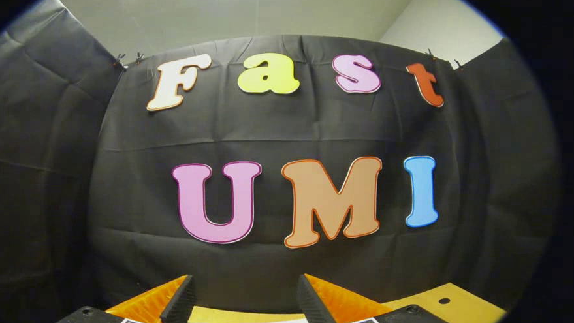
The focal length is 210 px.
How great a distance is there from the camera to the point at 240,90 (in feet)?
2.303

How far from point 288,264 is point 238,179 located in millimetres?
349

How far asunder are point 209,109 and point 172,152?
21.4 centimetres

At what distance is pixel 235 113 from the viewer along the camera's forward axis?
67.3 cm

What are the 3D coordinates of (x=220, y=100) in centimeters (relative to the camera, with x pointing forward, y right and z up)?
(68.7, -22.9, 25.6)

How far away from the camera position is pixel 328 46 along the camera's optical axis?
2.544 ft

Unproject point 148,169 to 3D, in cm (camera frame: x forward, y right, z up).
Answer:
(61.5, -48.8, -2.5)

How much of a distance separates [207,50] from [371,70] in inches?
28.16

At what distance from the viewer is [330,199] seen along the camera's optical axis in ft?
2.012

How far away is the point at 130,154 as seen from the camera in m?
0.620

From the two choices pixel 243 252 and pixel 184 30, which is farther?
pixel 184 30

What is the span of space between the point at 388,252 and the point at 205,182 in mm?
694

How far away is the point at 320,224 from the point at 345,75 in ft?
2.062

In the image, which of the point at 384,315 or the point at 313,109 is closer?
the point at 384,315

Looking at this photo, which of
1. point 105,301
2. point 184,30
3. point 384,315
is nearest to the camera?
point 384,315

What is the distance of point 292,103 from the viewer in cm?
69.5

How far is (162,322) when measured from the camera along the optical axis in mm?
57

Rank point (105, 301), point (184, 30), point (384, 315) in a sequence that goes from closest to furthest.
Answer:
point (384, 315) < point (105, 301) < point (184, 30)

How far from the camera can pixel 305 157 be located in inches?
25.24

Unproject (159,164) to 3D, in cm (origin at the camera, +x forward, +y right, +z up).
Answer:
(62.0, -44.2, -0.4)

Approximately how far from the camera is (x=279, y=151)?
0.641 metres

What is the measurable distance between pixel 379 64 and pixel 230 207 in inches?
34.51

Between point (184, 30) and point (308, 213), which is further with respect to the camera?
point (184, 30)
